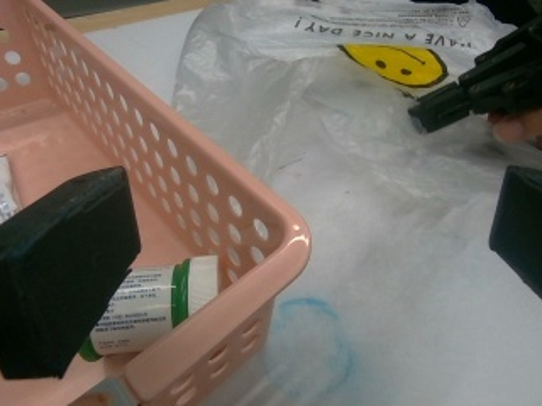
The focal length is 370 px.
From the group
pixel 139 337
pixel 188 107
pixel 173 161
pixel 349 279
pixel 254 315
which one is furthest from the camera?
pixel 188 107

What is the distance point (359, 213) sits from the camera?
236 mm

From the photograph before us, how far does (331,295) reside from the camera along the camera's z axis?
0.639 feet

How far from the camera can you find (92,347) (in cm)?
14.9

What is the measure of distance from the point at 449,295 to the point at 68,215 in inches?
7.63

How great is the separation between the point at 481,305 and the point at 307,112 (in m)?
0.196

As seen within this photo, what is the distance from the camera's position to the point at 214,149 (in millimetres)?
144

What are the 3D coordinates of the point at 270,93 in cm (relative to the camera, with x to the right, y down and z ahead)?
(0.0, -9.7, 32.7)

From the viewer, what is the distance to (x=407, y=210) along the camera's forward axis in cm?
23.9

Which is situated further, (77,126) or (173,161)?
(77,126)

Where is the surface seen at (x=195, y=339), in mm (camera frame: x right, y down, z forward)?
(-18, 34, 92)

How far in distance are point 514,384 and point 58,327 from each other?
7.59 inches

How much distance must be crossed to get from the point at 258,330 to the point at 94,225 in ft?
0.321

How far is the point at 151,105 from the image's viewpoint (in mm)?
164

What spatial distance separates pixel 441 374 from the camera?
168 mm

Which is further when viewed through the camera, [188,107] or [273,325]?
[188,107]

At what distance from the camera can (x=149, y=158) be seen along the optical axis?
0.192m
